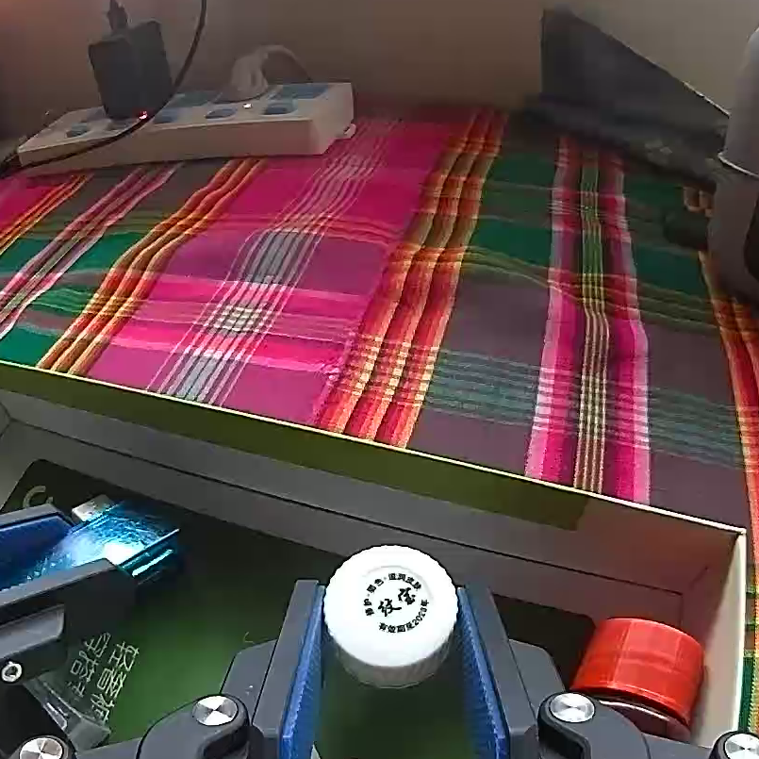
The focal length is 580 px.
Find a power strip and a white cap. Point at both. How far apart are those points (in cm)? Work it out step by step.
Power strip: pixel (191, 123), depth ~ 31.0 cm
White cap: pixel (388, 608), depth ~ 11.2 cm
Offset in the image plane ~ 27.0 cm
Depth offset = 31.0 - 11.2 = 19.8 cm
Straight-line distance = sqrt(offset in the image plane**2 + depth offset**2) = sqrt(27.0**2 + 19.8**2) = 33.5 cm
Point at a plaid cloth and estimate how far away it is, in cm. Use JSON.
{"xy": [293, 273], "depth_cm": 23.3}
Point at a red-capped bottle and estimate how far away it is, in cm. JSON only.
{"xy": [641, 659], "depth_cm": 10.2}
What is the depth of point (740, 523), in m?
0.155
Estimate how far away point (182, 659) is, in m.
0.137
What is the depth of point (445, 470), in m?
0.129
